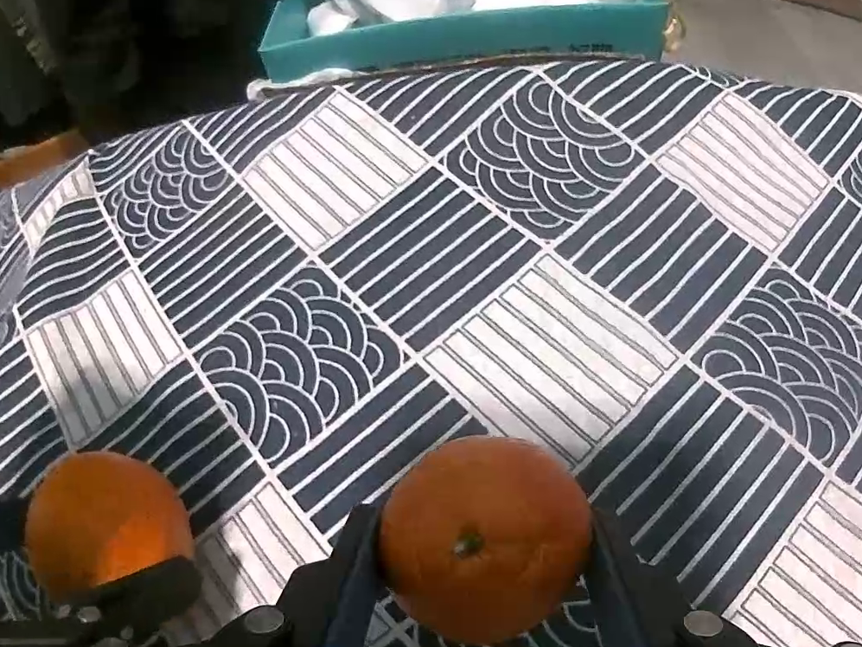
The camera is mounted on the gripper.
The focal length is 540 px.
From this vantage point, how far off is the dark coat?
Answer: About 418 millimeters
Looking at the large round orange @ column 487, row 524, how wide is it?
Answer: About 44 millimeters
